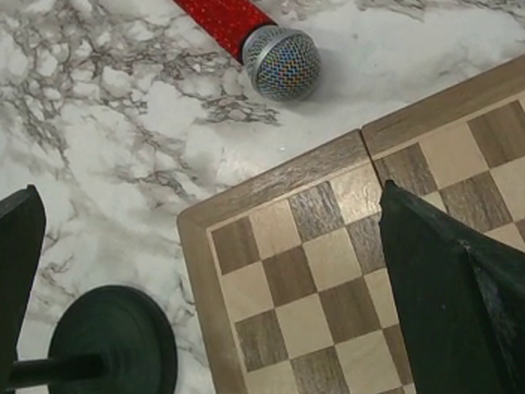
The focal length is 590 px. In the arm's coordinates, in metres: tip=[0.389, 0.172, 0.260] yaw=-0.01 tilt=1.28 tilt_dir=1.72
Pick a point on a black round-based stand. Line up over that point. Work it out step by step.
Black round-based stand: at (108, 370)
Spot straight below the gripper: (415, 284)
Gap right in the picture ~ -0.215 m
Gap up in the picture ~ -0.048 m
Picture right, in the arm's axes = (cos(yaw), sin(yaw)) = (cos(-0.01), sin(-0.01)) = (1.000, -0.010)
Picture up, in the arm's axes = (-sin(yaw), cos(yaw)) = (0.010, 1.000)
Move = gap right * picture right + gap up * picture up = -0.215 * (1.000, -0.010) + (-0.048) * (0.010, 1.000) = (-0.215, -0.046) m
Goal = tip + move = (0.389, 0.172) + (-0.215, -0.046) = (0.174, 0.126) m
Length of the move = sqrt((-0.215)**2 + (-0.046)**2) = 0.220 m
Lined up before the move (within 0.02 m)? 0.220 >= 0.02, so no
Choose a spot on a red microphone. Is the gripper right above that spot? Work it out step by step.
Red microphone: at (278, 56)
Spot straight below the gripper: (415, 284)
Gap right in the picture ~ -0.059 m
Gap up in the picture ~ 0.141 m
Picture right, in the arm's axes = (cos(yaw), sin(yaw)) = (cos(-0.01), sin(-0.01)) = (1.000, -0.010)
Picture up, in the arm's axes = (-sin(yaw), cos(yaw)) = (0.010, 1.000)
Move = gap right * picture right + gap up * picture up = -0.059 * (1.000, -0.010) + 0.141 * (0.010, 1.000) = (-0.058, 0.142) m
Goal = tip + move = (0.389, 0.172) + (-0.058, 0.142) = (0.331, 0.314) m
Length of the move = sqrt((-0.058)**2 + 0.142**2) = 0.153 m
Lined up (within 0.02 m)? 0.153 >= 0.02, so no
